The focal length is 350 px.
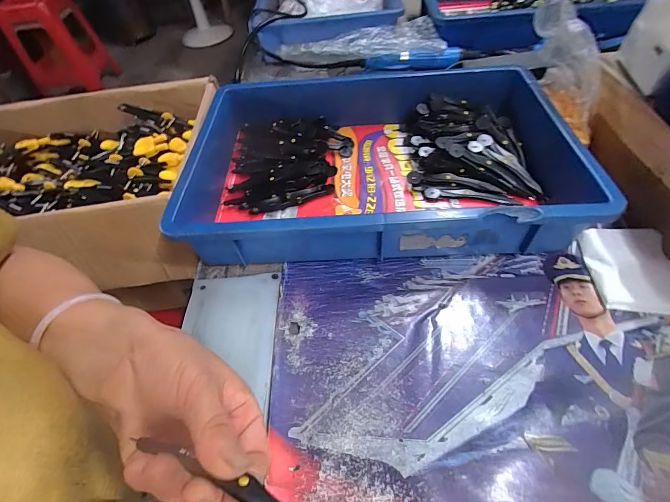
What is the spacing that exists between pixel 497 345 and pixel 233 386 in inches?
9.29

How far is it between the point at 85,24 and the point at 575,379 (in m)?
2.398

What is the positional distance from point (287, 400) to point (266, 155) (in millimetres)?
315

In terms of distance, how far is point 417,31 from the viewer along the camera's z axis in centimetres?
61.4

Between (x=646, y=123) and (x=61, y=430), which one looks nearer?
(x=61, y=430)

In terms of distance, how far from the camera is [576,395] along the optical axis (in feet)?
0.937

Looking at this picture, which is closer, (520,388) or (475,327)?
(520,388)

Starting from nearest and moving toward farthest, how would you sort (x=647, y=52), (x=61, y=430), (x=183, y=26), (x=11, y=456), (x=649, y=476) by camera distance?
(x=11, y=456)
(x=61, y=430)
(x=649, y=476)
(x=647, y=52)
(x=183, y=26)

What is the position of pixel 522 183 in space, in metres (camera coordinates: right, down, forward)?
(0.222, -0.080, 0.408)

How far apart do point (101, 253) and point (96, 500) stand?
11.21 inches

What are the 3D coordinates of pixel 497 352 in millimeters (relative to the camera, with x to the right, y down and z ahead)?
(148, 93, 314)

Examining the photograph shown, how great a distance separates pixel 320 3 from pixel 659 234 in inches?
29.81

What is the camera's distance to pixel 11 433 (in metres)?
0.171

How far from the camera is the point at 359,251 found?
0.369m

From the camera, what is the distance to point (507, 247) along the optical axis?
0.361 meters

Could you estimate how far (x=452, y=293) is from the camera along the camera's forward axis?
0.352 m

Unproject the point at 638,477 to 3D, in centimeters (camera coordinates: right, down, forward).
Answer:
(22.0, 16.4, 25.0)

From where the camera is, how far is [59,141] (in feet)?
1.812

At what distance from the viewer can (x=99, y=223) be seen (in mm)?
384

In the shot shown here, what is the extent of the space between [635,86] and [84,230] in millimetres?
633

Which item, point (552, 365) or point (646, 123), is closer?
point (552, 365)

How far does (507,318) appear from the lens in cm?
33.3

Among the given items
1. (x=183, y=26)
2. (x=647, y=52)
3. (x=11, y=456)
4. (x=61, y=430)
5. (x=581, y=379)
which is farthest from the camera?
(x=183, y=26)
